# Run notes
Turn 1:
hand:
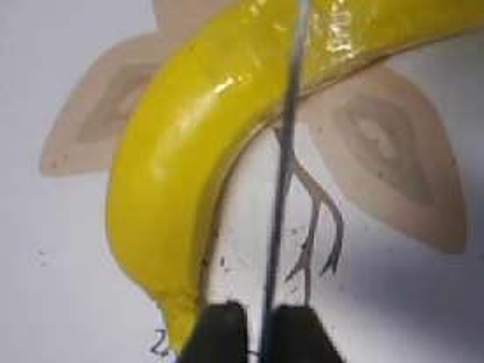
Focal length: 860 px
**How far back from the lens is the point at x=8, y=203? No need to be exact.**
Somewhere near 0.30 metres.

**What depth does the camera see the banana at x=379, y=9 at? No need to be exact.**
The camera is 0.23 metres from the banana at x=379, y=9.

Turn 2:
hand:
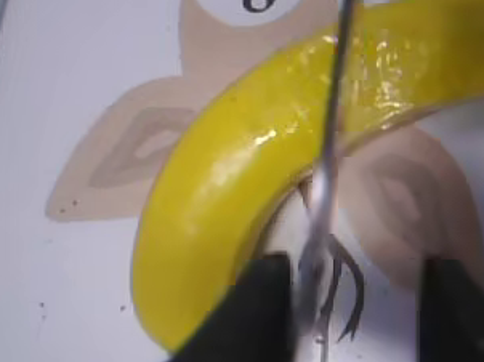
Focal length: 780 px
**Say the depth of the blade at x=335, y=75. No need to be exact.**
Depth: 0.21 metres.

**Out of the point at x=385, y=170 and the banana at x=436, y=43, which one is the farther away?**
It would be the point at x=385, y=170.

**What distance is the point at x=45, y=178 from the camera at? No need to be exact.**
The depth is 0.26 metres.

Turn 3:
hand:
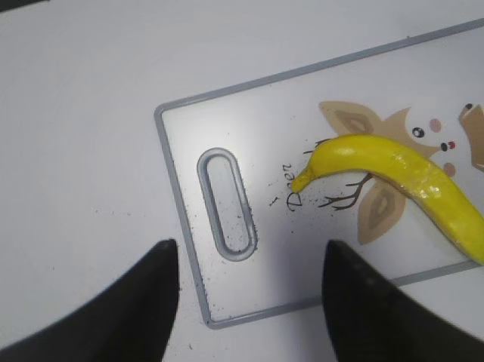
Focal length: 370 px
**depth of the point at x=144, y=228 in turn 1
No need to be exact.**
Depth: 0.25 metres.

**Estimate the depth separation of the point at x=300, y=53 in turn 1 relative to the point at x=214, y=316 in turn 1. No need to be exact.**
Close to 0.13 metres.

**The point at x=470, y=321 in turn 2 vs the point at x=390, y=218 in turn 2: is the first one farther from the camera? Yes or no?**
no

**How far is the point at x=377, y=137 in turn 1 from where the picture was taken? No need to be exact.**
Its depth is about 0.27 metres.

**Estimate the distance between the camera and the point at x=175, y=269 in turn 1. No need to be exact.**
That's 0.26 metres.

